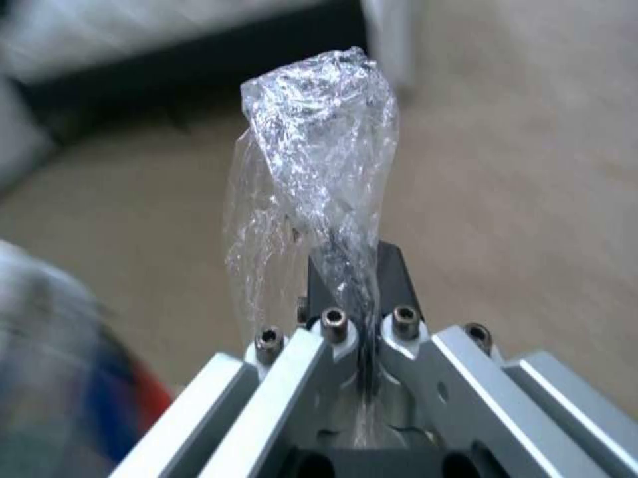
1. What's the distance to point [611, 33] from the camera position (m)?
roughly 1.25 m
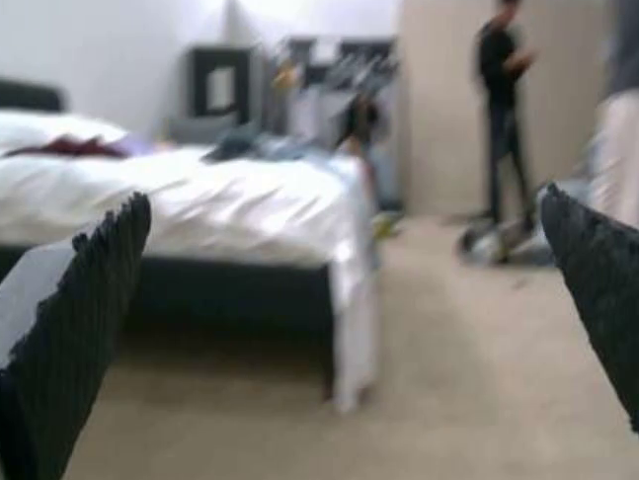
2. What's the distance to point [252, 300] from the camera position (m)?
roughly 1.62 m
